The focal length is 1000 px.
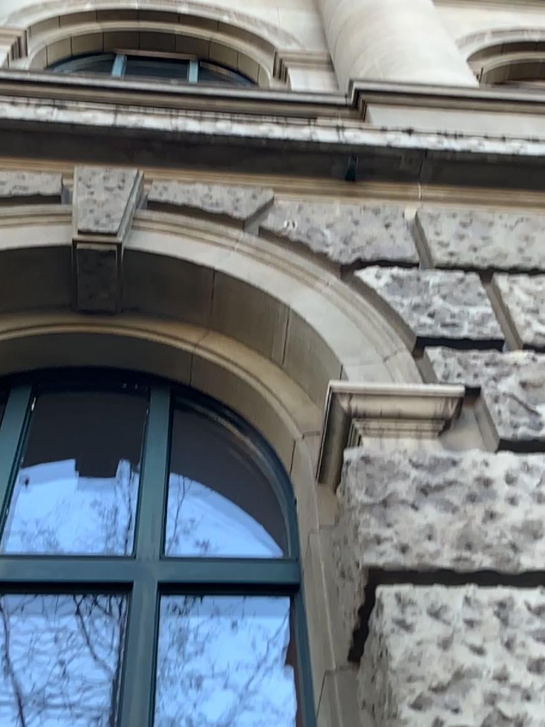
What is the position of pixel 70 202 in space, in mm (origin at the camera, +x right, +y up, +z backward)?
(-826, 660, -4092)

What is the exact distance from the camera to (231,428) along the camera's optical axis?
13.3 feet

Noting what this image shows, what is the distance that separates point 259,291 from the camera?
12.5 feet

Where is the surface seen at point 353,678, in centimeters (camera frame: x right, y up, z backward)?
(20, -76, -252)

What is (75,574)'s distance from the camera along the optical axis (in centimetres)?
331

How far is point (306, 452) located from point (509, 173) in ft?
5.96

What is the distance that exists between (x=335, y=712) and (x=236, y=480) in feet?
6.16

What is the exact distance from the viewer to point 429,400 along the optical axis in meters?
3.23

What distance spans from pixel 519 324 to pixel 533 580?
123 centimetres

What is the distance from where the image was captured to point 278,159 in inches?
176

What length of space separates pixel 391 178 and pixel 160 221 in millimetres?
1107

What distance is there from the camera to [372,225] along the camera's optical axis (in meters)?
4.17

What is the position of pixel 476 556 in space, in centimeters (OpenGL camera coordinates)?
(54, -51, -270)

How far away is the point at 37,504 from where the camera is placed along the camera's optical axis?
15.5ft

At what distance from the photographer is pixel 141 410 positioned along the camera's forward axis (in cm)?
407

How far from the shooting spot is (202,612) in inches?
132
